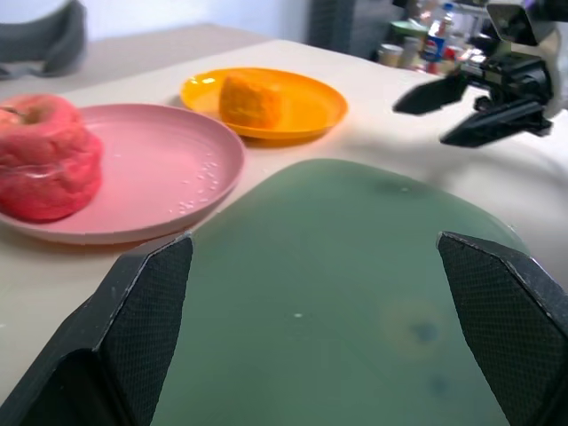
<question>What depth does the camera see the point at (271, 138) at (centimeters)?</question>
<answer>35.8 centimeters</answer>
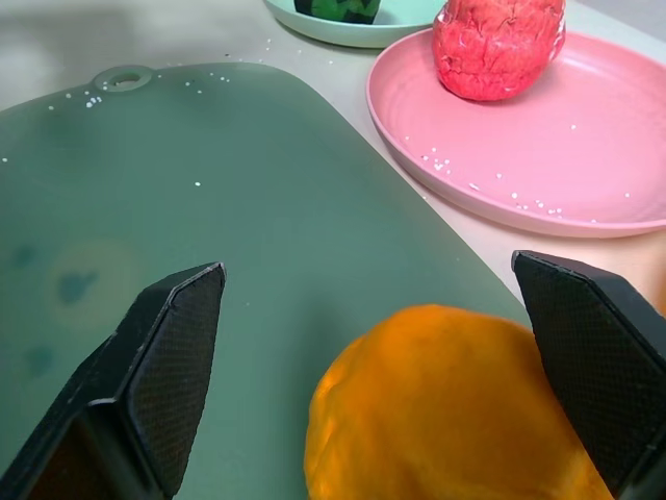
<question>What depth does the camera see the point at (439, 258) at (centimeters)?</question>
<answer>18.3 centimeters</answer>
